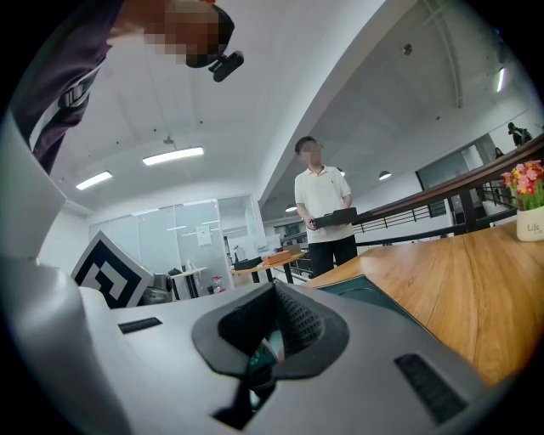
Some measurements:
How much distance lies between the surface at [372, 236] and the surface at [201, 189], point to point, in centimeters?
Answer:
~844.1 centimeters
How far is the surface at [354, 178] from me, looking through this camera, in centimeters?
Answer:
~598.2 centimeters
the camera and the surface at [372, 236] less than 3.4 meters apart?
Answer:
nope
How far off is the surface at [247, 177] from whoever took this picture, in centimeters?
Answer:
~380.6 centimeters
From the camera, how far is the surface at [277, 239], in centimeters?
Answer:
~188.6 centimeters
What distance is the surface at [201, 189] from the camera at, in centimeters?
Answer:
~333.0 centimeters
